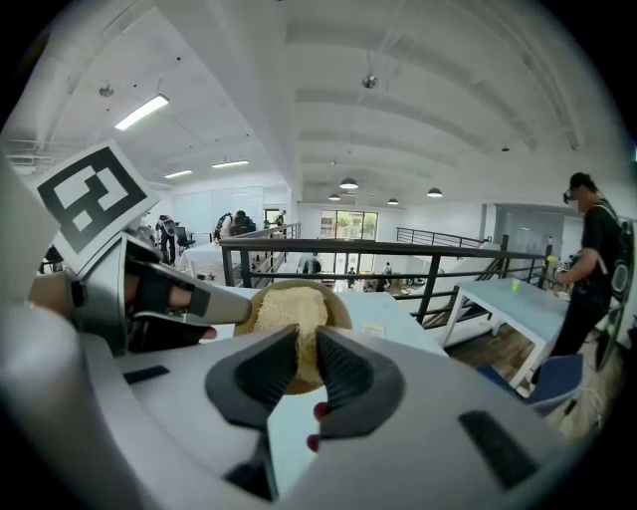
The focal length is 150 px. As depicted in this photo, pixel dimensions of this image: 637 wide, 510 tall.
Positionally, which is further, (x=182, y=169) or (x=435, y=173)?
(x=435, y=173)

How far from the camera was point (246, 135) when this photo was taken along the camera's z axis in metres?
3.172

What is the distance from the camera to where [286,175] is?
10.056ft

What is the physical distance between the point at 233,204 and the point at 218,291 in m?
5.223

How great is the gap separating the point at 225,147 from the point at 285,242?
184.71 inches

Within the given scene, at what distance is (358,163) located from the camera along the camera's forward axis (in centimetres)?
472.3

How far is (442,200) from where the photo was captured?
4.300m

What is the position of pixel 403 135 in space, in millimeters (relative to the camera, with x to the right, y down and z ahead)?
(2427, -3085, 2952)

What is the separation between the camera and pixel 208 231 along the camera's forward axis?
445.7 cm

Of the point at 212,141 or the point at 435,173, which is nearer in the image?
the point at 212,141

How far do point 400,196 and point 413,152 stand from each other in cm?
236.0

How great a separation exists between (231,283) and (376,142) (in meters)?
4.811

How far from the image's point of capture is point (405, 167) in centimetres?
449.8

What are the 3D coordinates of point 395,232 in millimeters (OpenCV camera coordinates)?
(3762, -963, 6094)

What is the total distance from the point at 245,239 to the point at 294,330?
899mm

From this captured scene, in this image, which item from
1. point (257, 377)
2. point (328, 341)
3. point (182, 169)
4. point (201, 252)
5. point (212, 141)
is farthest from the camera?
point (182, 169)

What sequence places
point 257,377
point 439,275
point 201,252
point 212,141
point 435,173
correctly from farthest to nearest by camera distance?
point 435,173
point 212,141
point 201,252
point 439,275
point 257,377

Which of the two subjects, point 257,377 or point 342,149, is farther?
point 342,149

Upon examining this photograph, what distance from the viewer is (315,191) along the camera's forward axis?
20.174 feet

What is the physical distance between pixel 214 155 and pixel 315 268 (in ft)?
19.351

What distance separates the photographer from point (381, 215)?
605.9cm

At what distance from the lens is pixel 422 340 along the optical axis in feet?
1.376

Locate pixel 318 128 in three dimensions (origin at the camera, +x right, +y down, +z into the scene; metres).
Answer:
(0.218, -3.143, 3.134)
